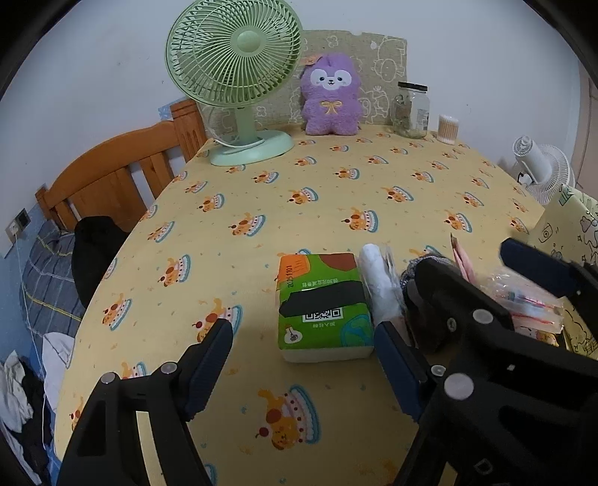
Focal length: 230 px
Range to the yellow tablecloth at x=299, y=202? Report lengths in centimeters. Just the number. 26.0
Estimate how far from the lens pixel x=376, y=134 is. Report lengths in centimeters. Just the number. 46.2
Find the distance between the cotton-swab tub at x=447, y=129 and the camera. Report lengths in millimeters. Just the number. 419
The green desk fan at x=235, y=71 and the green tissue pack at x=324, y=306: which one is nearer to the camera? green tissue pack
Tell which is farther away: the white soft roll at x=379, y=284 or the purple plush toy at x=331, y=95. purple plush toy
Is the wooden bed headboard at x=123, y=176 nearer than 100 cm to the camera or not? yep
